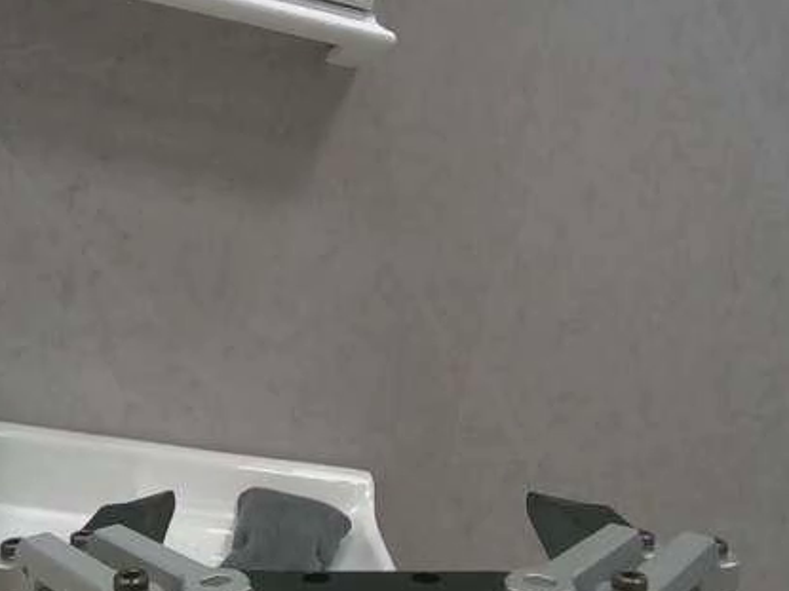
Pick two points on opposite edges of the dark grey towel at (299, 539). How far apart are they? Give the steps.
True span ≈ 8.8 cm
Edges: (236, 525), (338, 549)
Apparent span = √((338 − 236)² + (549 − 525)²) = 105 px
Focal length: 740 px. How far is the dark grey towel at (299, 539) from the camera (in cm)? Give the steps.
Depth = focal length × true span ÷ apparent span = 740 × 8.8 ÷ 105 = 62.0 cm
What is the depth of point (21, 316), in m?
0.656
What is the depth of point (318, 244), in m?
0.679
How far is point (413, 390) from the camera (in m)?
0.725
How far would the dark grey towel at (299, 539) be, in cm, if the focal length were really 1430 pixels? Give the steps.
Depth = focal length × true span ÷ apparent span = 1430 × 8.8 ÷ 105 = 119.8 cm
